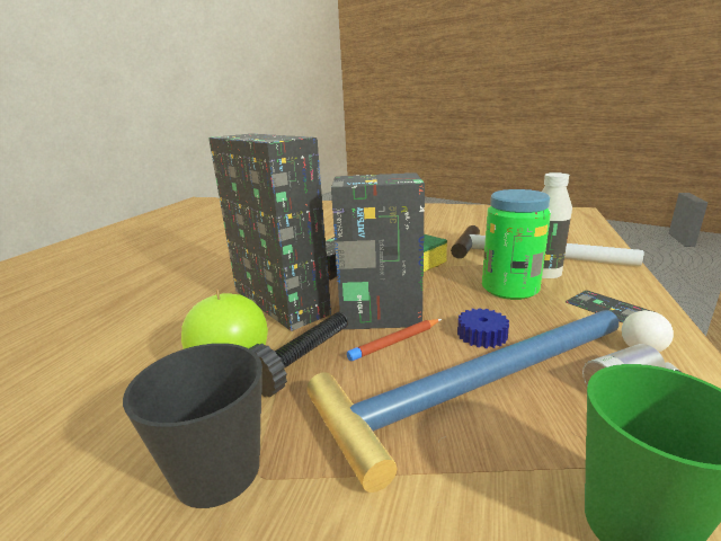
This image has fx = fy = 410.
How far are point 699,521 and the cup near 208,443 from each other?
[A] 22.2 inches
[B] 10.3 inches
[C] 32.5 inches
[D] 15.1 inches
B
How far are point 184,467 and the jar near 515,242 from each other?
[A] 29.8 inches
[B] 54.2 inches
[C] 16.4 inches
C
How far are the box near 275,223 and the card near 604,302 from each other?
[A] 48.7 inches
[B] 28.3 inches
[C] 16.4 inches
C
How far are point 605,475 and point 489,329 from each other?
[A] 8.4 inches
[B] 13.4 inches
A
